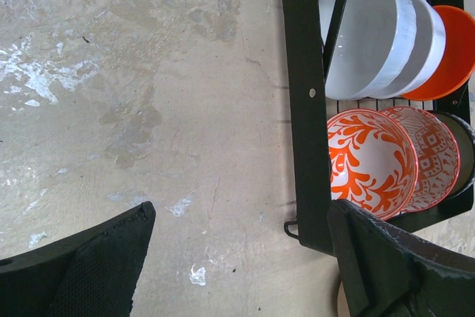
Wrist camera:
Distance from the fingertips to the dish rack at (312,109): 15.1 cm.
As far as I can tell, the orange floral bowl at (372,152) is 32.2 cm from the camera.
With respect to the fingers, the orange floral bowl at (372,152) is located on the right.
